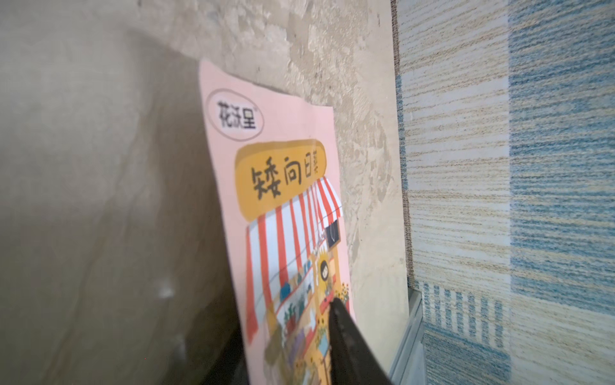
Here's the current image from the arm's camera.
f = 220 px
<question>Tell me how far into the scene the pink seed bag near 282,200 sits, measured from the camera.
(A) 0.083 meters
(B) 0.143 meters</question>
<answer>(A)</answer>
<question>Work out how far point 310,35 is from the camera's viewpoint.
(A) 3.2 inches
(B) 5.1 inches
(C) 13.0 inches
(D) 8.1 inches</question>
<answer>(B)</answer>
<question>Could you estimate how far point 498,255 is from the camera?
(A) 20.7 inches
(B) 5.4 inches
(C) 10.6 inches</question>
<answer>(C)</answer>
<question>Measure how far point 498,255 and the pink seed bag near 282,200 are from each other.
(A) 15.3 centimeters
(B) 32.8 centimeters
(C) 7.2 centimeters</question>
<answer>(B)</answer>
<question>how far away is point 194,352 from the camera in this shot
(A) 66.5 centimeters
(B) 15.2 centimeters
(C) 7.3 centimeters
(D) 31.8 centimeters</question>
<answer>(C)</answer>
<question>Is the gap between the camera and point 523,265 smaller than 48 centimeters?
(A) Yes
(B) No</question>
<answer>(A)</answer>
